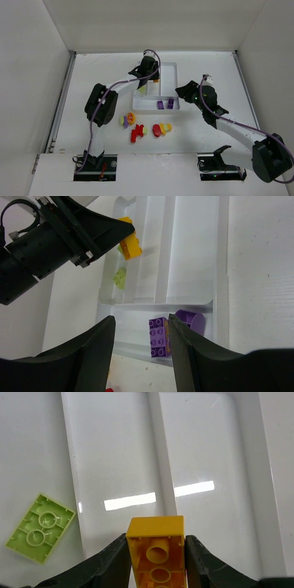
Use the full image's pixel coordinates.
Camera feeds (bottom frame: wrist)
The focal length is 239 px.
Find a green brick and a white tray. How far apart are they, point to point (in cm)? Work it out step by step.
Green brick: at (39, 527), depth ≈ 18.4 cm
White tray: at (213, 437), depth ≈ 25.5 cm
Difference in the image plane ≈ 17.4 cm
Depth difference = 25.5 − 18.4 = 7.1 cm
Total distance = √(difference in the image plane² + depth difference²) = √(17.4² + 7.1²) = 18.8 cm
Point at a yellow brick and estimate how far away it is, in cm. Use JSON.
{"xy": [158, 577], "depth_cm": 14.3}
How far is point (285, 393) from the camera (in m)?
0.292
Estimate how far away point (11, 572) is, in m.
0.193
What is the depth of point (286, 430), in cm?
29.0
